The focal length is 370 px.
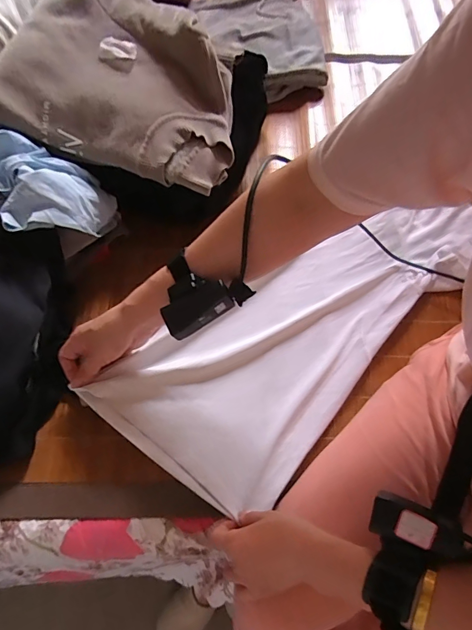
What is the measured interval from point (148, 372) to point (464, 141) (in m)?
0.380

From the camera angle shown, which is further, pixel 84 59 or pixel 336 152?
pixel 84 59

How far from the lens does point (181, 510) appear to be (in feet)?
1.350

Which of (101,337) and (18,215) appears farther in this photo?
(18,215)

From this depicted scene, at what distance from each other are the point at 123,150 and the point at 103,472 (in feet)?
1.347

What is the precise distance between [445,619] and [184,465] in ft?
0.947

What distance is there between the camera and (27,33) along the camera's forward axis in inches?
24.29

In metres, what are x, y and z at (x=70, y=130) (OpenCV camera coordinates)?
(-0.215, -0.226, 0.572)

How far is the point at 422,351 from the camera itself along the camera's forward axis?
0.438 m

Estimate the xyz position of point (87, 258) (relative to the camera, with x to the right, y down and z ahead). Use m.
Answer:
(-0.217, -0.066, 0.599)

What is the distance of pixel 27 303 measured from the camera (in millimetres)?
473

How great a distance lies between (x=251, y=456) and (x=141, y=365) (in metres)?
0.182

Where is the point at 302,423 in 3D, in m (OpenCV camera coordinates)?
(0.087, 0.150, 0.457)

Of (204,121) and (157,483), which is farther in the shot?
(204,121)

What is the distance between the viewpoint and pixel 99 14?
625mm

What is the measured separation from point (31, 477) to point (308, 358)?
37.5cm

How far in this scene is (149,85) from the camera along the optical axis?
1.916 feet

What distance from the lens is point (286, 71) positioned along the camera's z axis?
30.97 inches

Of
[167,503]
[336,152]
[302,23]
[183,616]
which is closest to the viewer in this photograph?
[336,152]

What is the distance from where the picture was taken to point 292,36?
809 millimetres

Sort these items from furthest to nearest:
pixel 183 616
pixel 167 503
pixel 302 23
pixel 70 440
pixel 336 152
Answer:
1. pixel 302 23
2. pixel 183 616
3. pixel 70 440
4. pixel 167 503
5. pixel 336 152

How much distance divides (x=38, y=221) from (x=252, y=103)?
14.61 inches

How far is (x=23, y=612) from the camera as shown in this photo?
795 mm
